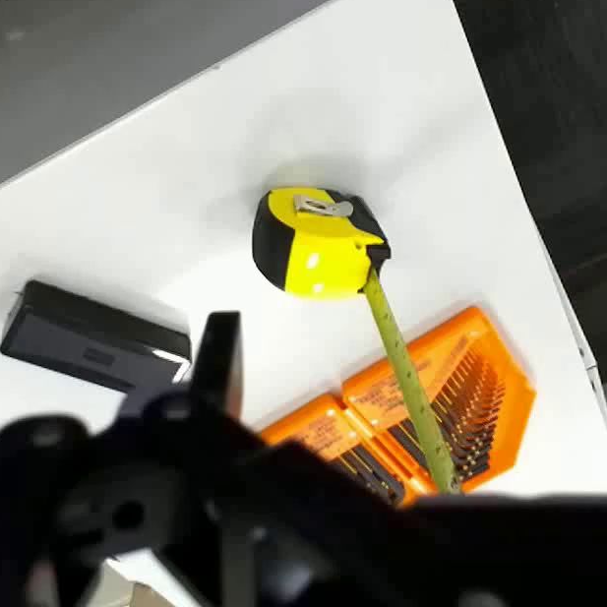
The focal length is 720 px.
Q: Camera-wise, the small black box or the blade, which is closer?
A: the blade
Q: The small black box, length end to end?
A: roughly 0.119 metres
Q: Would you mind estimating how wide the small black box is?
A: roughly 0.055 metres
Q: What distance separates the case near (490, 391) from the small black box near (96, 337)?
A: roughly 0.320 metres
